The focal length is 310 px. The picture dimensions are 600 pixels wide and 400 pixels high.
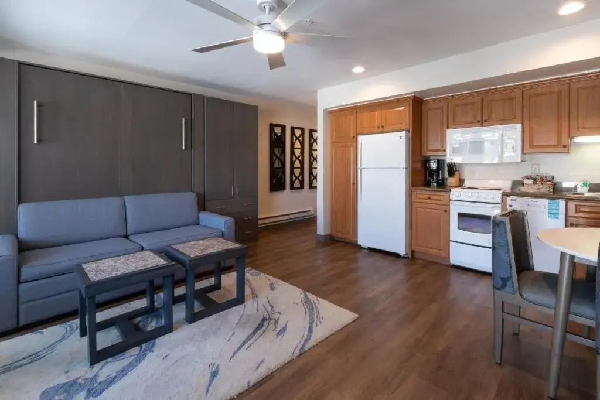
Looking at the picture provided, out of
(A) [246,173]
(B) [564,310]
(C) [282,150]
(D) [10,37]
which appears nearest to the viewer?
(B) [564,310]

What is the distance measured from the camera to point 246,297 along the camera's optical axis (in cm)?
283

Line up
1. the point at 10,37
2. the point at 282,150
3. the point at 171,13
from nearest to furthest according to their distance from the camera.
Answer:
the point at 171,13 → the point at 10,37 → the point at 282,150

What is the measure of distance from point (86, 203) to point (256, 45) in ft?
8.08

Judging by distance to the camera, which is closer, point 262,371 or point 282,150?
point 262,371

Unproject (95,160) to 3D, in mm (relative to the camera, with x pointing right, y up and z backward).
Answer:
(-2297, 442, -3484)

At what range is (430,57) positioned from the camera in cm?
352

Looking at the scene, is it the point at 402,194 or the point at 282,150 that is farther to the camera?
the point at 282,150

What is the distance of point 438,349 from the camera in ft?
6.73

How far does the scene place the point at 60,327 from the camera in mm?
2318

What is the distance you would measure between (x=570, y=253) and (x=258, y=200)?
4.18 meters

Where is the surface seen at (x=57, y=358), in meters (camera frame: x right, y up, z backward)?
(-1.52, -0.99, -1.93)

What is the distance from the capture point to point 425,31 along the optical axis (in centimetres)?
285

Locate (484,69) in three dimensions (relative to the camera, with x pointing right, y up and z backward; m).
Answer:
(1.94, 1.37, -3.25)

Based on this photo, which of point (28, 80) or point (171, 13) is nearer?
point (171, 13)

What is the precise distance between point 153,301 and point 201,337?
1.96 ft

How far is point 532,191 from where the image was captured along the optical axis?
3.36 metres

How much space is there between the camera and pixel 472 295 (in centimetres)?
293

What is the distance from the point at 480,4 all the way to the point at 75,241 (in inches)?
164

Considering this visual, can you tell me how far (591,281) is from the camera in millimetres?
1853

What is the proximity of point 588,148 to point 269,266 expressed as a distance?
3746 millimetres

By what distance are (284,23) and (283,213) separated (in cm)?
440

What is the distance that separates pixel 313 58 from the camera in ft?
11.6
